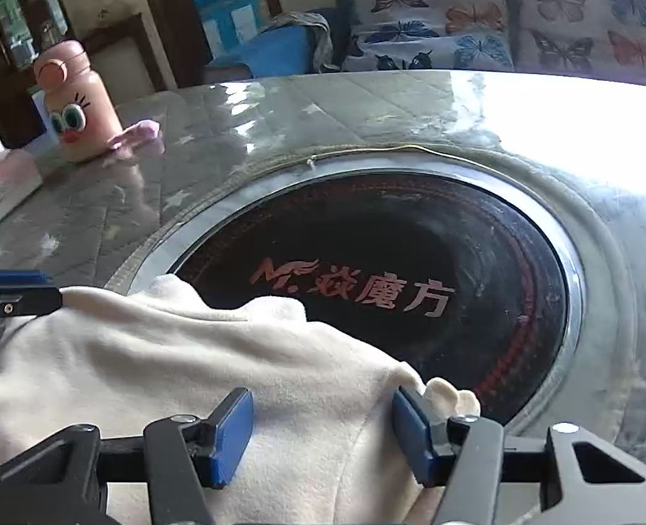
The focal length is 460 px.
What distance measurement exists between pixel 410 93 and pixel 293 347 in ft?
1.10

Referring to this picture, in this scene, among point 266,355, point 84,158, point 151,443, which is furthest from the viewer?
point 84,158

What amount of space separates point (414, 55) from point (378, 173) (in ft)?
4.20

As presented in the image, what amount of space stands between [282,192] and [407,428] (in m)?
0.24

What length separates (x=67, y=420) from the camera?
6.87 inches

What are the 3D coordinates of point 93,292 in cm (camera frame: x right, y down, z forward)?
(-12.8, 1.5, 23.6)

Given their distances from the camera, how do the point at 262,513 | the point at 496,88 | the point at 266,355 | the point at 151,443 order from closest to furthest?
the point at 151,443
the point at 262,513
the point at 266,355
the point at 496,88

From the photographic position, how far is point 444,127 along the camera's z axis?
358 millimetres

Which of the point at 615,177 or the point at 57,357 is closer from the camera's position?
the point at 57,357

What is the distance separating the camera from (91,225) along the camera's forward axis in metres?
0.37

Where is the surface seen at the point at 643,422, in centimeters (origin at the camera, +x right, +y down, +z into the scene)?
(12.3, 5.9, 13.8)

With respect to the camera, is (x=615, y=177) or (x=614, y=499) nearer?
(x=614, y=499)

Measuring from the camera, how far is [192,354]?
189 millimetres

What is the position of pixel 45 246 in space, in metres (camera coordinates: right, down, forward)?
(-0.247, -0.017, 0.361)

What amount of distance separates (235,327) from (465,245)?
5.16 inches

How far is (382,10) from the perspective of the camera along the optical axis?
153.0 centimetres

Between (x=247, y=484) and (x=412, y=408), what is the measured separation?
0.06 metres

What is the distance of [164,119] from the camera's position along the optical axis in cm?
55.5

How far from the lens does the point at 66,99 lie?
46.1 centimetres

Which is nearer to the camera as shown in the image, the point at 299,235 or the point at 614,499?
the point at 614,499

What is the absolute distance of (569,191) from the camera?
258 mm

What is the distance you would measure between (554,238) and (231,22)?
135.31 inches

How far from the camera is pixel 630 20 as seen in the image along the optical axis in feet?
3.63
